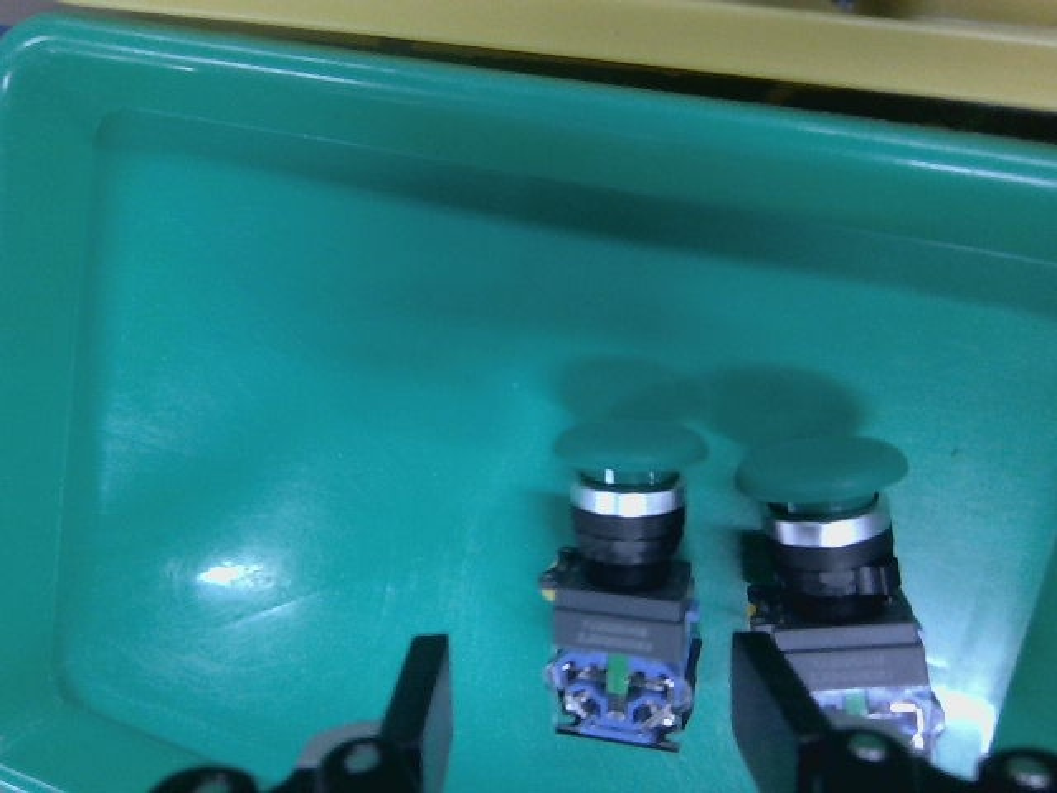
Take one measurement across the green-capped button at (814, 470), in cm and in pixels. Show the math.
True span ≈ 3.9 cm
Endpoints: (739, 470), (907, 470)
Apparent span = 907 - 739 = 168 px
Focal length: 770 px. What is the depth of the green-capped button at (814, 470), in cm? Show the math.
Depth = focal length × true span / apparent span = 770 × 3.9 / 168 = 17.9 cm
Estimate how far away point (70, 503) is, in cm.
26.5
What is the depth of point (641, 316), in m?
0.208
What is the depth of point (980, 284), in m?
0.186
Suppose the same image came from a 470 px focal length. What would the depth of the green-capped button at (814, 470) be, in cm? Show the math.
Depth = focal length × true span / apparent span = 470 × 3.9 / 168 = 10.9 cm
